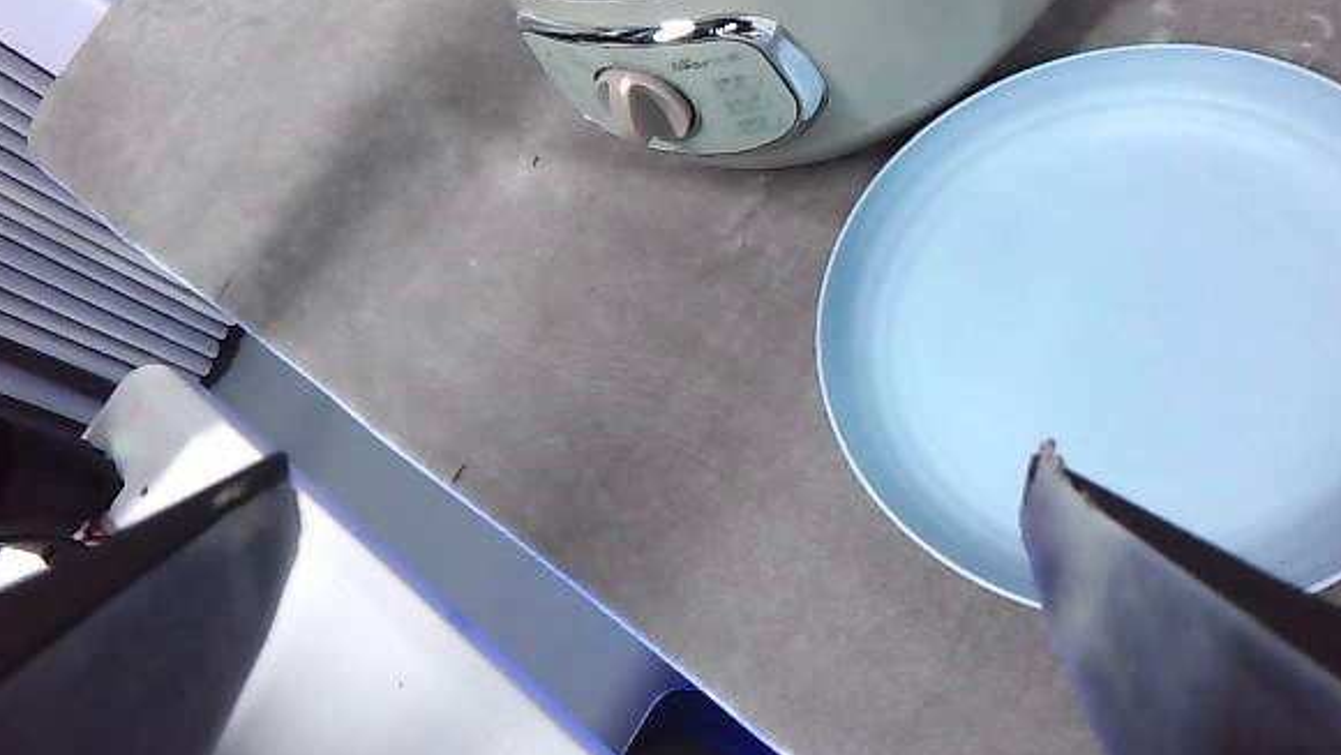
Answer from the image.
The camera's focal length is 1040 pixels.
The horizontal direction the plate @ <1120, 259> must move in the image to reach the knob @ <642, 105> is left.
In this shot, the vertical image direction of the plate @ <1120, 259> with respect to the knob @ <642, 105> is down.
